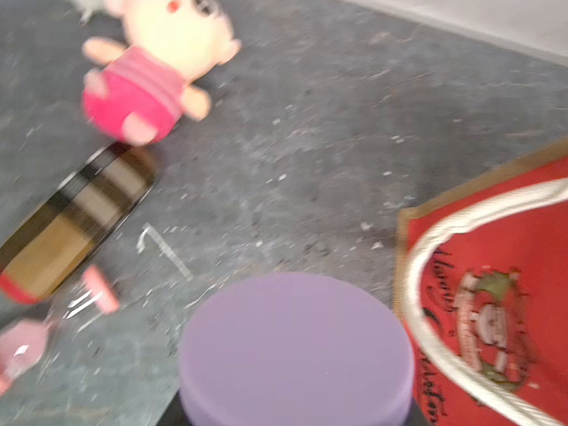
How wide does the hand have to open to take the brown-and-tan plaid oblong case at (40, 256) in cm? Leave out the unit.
5.9
